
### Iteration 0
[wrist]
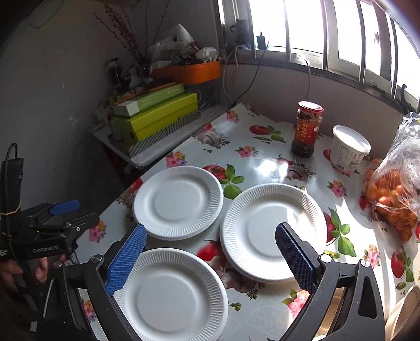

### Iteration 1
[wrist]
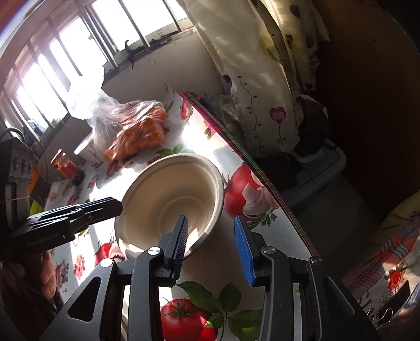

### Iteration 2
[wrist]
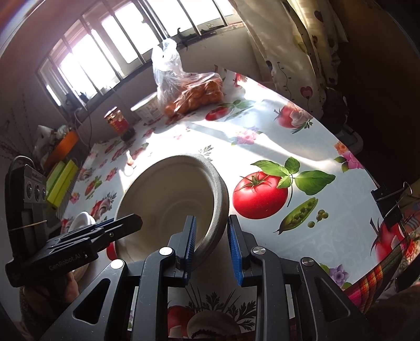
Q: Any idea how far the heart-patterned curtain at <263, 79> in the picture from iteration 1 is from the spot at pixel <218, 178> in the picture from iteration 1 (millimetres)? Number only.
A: 299
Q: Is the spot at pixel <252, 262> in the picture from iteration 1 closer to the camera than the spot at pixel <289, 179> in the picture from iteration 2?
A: yes
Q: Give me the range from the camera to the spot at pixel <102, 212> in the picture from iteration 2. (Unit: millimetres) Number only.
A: 318
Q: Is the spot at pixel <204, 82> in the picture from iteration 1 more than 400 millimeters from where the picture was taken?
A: yes
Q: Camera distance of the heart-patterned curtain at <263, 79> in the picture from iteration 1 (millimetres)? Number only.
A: 305
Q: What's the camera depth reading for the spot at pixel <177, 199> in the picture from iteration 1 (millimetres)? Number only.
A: 208
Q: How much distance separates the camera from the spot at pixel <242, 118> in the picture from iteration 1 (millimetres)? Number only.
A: 396
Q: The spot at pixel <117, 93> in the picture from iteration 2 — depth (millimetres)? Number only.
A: 620
